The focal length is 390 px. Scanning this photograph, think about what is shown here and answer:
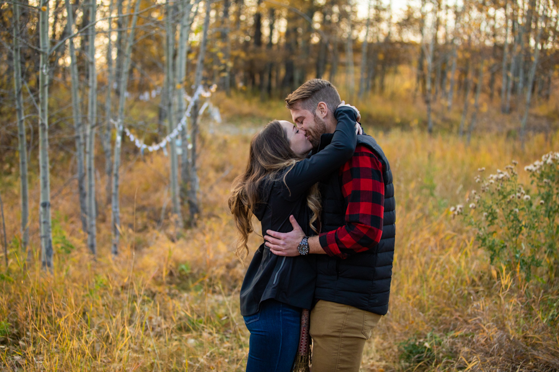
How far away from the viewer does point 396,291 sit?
360 centimetres

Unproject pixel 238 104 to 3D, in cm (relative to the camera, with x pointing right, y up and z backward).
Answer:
(-207, 409, -1967)

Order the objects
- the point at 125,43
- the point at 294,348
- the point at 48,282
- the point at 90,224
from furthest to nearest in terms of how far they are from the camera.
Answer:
the point at 125,43 → the point at 90,224 → the point at 48,282 → the point at 294,348

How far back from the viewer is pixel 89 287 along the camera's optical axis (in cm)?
343

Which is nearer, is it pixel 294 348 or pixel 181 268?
pixel 294 348

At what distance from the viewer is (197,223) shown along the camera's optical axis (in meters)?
6.77

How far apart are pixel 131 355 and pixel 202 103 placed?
943cm

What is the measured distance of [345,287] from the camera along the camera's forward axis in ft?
5.98

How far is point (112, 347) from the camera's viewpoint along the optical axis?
9.04 ft

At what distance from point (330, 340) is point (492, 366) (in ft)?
4.57

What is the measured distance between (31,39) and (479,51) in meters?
11.2

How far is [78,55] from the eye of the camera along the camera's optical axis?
640 cm

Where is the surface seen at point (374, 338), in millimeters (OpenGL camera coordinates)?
(801, -1286, -3303)

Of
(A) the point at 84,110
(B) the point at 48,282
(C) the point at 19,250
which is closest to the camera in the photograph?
(B) the point at 48,282

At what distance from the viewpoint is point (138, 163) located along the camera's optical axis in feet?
31.9

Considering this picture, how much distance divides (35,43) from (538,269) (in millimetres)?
5568

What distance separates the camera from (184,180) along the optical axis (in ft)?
23.4

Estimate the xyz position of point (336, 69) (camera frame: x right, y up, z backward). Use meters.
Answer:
(3.39, 6.88, -23.22)

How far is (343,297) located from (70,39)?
156 inches

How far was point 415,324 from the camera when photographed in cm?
320

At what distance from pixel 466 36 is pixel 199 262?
10.3 m

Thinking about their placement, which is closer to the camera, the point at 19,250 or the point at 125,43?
the point at 19,250

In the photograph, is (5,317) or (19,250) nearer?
(5,317)
